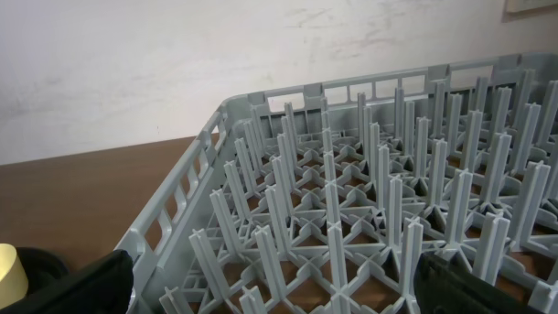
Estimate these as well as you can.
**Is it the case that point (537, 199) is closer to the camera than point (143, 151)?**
yes

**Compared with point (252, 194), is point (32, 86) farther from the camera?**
yes

